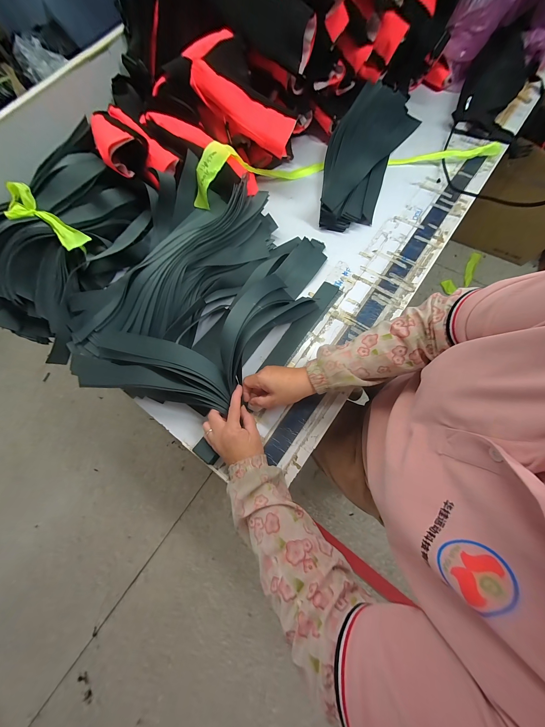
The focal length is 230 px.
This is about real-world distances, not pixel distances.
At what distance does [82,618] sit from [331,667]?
4.472ft

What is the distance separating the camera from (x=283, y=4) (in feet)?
1.418

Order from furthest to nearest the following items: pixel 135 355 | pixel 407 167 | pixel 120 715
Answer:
pixel 120 715 → pixel 407 167 → pixel 135 355

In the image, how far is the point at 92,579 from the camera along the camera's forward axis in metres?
1.004

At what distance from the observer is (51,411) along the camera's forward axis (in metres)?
1.222

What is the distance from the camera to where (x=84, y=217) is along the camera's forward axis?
0.510 meters

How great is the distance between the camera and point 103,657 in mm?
915

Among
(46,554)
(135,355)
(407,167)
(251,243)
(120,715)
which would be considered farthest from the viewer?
(46,554)

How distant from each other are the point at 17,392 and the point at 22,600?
3.073ft

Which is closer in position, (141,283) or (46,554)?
(141,283)

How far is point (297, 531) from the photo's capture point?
0.312m

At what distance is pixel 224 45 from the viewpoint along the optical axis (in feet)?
1.576

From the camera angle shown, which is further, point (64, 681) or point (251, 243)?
point (64, 681)

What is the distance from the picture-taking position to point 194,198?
1.818 feet

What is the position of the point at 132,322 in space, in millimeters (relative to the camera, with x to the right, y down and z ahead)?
(-271, -79, 450)

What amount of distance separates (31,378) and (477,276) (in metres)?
2.490

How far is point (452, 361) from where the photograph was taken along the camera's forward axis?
0.259 m

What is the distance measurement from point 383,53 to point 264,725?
212.4 centimetres

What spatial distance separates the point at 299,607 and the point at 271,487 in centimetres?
12.9

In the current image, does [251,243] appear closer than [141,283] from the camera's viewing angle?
No

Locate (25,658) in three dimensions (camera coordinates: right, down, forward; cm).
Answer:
(-98.3, 117.2, 92.3)

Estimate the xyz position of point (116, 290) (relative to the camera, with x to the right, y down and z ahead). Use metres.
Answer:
(-0.340, -0.160, 0.507)

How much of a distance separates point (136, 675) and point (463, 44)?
2269 millimetres
